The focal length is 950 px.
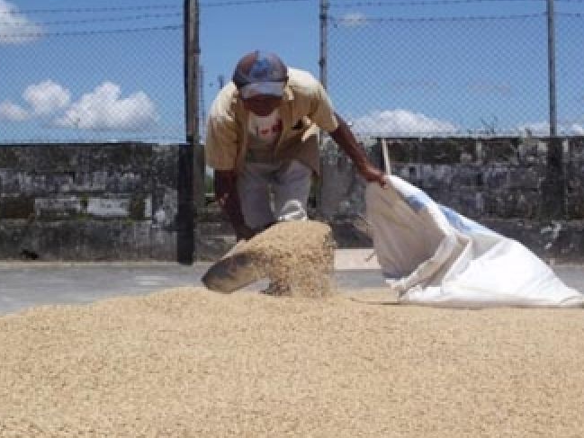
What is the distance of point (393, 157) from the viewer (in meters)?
8.91

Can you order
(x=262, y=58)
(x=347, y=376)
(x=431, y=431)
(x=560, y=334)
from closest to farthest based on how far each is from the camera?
(x=431, y=431) < (x=347, y=376) < (x=560, y=334) < (x=262, y=58)

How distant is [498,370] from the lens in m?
2.67

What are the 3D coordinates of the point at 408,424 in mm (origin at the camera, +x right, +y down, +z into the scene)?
(274, 482, 2203)

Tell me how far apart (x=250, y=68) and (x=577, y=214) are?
5397 mm

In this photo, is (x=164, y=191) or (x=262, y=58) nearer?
(x=262, y=58)

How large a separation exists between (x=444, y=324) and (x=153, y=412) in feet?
4.88

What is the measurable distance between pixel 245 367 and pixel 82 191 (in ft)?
22.7

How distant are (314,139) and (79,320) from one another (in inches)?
82.0

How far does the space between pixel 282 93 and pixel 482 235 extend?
127 centimetres

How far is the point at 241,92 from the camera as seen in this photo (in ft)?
13.7

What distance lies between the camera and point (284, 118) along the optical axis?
4426 millimetres

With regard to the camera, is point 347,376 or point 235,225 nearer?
point 347,376

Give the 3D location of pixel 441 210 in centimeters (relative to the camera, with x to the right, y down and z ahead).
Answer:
(75, -4, 471)

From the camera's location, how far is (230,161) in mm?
4434

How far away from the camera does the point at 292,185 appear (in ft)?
15.2

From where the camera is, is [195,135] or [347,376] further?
[195,135]

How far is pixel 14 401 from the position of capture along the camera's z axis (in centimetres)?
209

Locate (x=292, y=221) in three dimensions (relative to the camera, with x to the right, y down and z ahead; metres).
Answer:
(0.00, 0.01, 4.19)

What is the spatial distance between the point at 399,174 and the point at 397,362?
20.5 ft

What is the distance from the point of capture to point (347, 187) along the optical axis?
8.90 m

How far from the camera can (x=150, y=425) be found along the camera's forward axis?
201 centimetres

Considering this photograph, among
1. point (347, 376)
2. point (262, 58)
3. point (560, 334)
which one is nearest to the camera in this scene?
point (347, 376)
